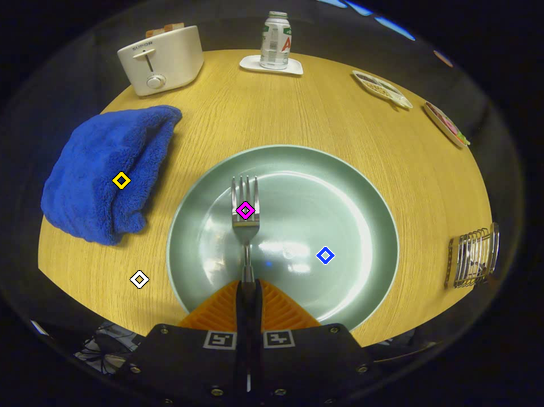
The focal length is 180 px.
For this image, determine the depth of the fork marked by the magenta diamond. I'd say 0.15 m.
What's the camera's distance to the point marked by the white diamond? About 0.12 m.
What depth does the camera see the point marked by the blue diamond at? Close to 0.15 m.
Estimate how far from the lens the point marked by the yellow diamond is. I'd say 0.11 m.
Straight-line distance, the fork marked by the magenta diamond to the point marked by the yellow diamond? Straight line: 0.11 m.
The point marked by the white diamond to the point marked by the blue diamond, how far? It comes to 0.17 m.
